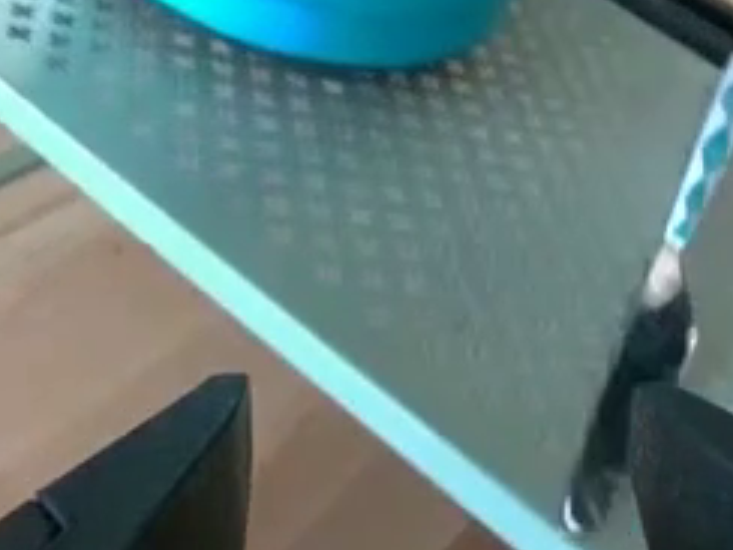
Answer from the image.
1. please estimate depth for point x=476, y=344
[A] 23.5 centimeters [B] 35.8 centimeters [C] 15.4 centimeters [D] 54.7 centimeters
A
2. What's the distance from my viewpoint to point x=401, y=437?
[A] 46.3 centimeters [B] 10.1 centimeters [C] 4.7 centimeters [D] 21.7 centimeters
D
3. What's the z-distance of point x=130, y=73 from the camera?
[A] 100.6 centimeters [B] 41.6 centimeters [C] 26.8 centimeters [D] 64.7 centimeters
C
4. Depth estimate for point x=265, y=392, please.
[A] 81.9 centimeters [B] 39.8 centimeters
B
